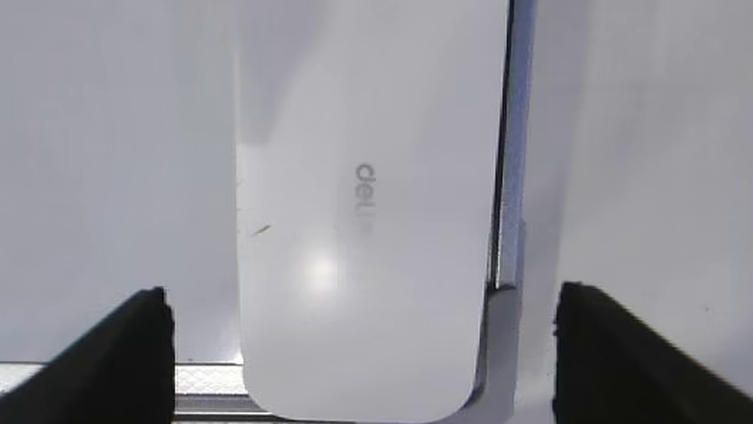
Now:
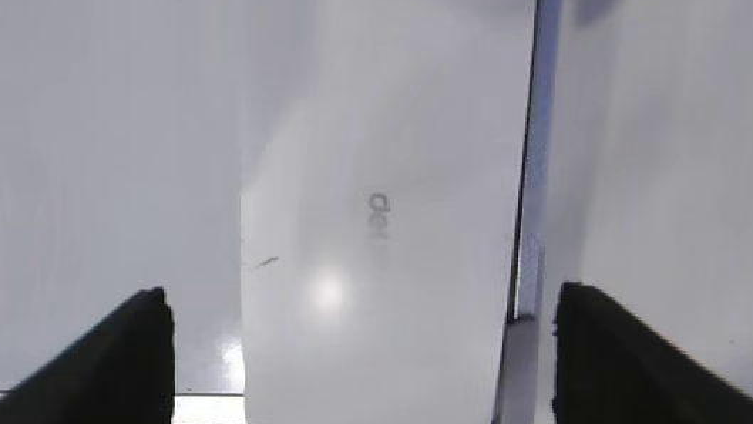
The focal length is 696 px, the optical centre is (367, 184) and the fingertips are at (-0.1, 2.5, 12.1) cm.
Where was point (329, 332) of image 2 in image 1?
[321, 302]
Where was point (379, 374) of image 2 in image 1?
[369, 340]
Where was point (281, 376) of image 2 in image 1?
[277, 344]
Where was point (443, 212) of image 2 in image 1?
[425, 183]
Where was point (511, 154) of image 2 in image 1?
[488, 127]
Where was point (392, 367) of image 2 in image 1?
[380, 333]
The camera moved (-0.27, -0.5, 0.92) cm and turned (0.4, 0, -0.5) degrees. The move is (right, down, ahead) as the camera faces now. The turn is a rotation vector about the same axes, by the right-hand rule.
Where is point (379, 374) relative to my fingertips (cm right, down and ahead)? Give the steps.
In image 1: (369, 340)
Lens distortion: small
Without the rotation = (369, 340) rotated by (-0.4, 0, 0.5) degrees = (368, 345)
Shift in y = 345 - 374 = -29 px
Pixels from centre = 345 - 184 = 161 px
Depth = (focal length · move down - pixels from centre · move ahead) / shift = (696 · (-0.5) - 161 · 0.92) / (-29) = (-348 - 148.12) / (-29) = -496.12 / (-29) = 17.1 cm
Right of the camera = (x - centre x) · depth / focal length = (379 - 367) · 17.1 / 696 = 0.3 cm
Down from the camera = (y - centre y) · depth / focal length = (374 - 184) · 17.1 / 696 = 4.7 cm
Offset = (right, down, depth) - fingertips = (0.3, 4.7, 17.1) - (-0.1, 2.5, 12.1) = (0.4, 2.2, 5.0) cm
Would the fingertips close on that exact spot? no
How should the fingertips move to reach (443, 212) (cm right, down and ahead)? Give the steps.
In image 1: (425, 183)
Lens distortion: small
Without the rotation = (425, 183) rotated by (-0.4, 0, 0.5) degrees = (425, 188)
Shift in y = 188 - 212 = -24 px
Pixels from centre = 188 - 184 = 4 px
Depth = (focal length · move down - pixels from centre · move ahead) / shift = (696 · (-0.5) - 4 · 0.92) / (-24) = (-348 - 3.68) / (-24) = -351.68 / (-24) = 14.7 cm
Right of the camera = (x - centre x) · depth / focal length = (443 - 367) · 14.7 / 696 = 1.6 cm
Down from the camera = (y - centre y) · depth / focal length = (212 - 184) · 14.7 / 696 = 0.6 cm
Offset = (right, down, depth) - fingertips = (1.6, 0.6, 14.7) - (-0.1, 2.5, 12.1) = (1.7, -1.9, 2.6) cm
Would the fingertips close on that exact spot? no
